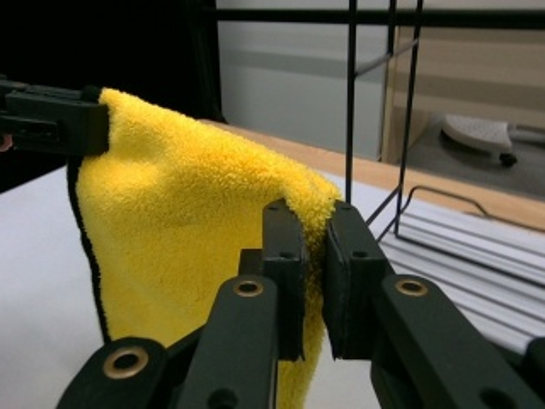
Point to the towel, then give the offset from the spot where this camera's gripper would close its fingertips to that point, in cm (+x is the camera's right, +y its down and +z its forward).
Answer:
(184, 222), offset (-4.3, -0.2, 3.1)

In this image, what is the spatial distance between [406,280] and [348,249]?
13 millimetres

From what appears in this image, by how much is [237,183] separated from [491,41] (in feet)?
4.514

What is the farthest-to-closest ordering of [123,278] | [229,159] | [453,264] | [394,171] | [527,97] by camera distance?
[527,97]
[394,171]
[453,264]
[123,278]
[229,159]

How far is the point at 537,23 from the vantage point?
0.816 metres

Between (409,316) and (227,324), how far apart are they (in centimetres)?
3.0

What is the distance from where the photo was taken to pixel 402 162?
335 millimetres

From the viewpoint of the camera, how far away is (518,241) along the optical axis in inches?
14.27

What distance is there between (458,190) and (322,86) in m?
1.212

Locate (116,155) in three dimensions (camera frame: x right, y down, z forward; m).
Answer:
(-0.071, -0.022, 0.167)

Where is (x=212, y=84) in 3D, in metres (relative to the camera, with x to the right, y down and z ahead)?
(-0.267, -0.531, 1.633)

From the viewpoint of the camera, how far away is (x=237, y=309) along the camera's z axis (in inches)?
2.48

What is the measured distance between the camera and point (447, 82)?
1.319 meters

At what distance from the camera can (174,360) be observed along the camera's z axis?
61 mm

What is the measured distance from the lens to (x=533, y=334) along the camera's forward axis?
0.277 m

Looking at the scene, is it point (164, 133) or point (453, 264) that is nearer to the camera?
point (164, 133)

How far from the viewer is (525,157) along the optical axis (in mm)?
1665

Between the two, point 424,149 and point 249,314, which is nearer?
point 249,314
